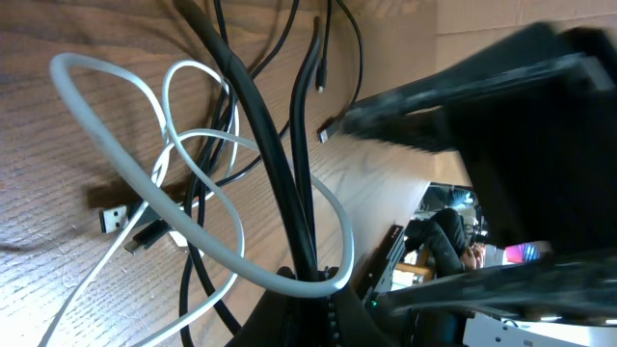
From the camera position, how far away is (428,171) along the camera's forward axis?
0.882m

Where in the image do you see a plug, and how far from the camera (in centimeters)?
(114, 218), 17.6 centimeters

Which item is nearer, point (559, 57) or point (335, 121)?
point (559, 57)

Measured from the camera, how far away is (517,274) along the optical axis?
84mm

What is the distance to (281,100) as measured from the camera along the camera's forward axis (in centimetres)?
29.3

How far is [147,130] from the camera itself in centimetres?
18.8

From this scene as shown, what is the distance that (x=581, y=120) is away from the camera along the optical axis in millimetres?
106

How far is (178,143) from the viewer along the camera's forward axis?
7.69 inches

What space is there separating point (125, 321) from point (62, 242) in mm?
66

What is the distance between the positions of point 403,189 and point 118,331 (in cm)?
59.0

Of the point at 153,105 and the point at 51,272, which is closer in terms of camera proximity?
the point at 51,272

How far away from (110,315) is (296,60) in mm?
253

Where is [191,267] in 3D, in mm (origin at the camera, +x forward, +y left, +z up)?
(224, 86, -67)

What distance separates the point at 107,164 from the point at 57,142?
0.026 meters

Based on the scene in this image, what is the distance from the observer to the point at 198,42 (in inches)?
8.30

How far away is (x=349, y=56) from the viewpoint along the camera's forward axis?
1.301 ft

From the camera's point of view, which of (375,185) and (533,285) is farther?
(375,185)

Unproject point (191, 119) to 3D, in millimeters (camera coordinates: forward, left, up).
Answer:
(213, 82, 38)
